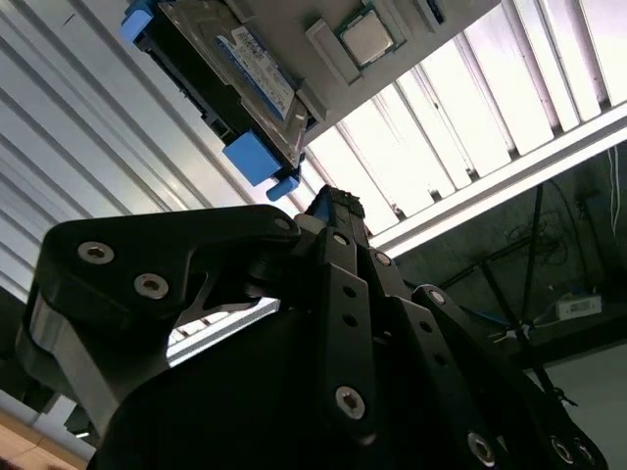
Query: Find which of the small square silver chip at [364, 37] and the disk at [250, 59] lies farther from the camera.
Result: Probably the small square silver chip.
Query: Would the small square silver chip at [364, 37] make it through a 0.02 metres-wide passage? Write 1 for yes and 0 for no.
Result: 0
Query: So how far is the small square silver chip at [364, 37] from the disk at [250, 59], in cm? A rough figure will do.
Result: About 11 centimetres, straight-line.
